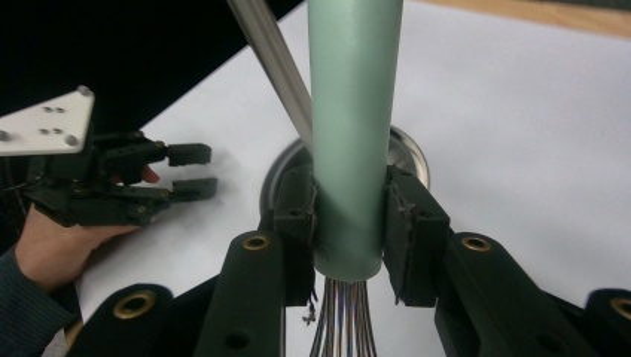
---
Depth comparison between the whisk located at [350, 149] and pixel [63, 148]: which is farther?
pixel [63, 148]
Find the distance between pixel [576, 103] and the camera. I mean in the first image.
25.0 centimeters
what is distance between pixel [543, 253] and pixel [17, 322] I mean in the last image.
40.7 centimeters
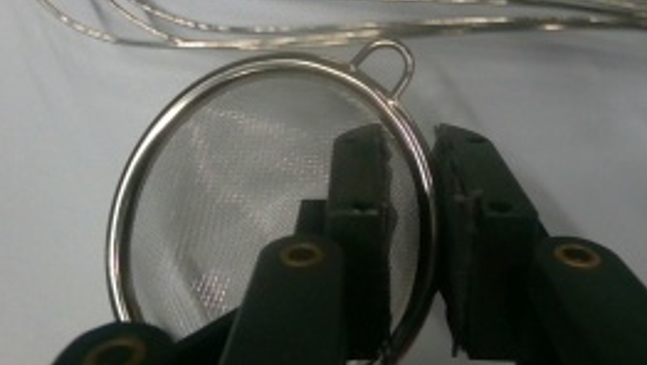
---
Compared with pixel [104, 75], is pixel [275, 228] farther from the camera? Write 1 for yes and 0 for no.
0
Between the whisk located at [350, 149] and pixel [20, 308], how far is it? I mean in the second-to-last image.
34.1 centimeters
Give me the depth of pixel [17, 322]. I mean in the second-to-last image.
27.2 centimeters
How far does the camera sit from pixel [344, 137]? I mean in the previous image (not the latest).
8.5 centimeters
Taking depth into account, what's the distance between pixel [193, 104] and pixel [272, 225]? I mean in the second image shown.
2.7 centimeters
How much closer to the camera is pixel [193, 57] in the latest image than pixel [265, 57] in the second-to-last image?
2.9 centimeters
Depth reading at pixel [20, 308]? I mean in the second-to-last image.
27.3 centimeters
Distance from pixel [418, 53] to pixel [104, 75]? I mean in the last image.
8.4 centimeters
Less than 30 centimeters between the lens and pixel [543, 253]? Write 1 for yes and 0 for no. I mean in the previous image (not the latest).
1
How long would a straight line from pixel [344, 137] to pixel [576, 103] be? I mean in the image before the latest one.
26.0 centimeters
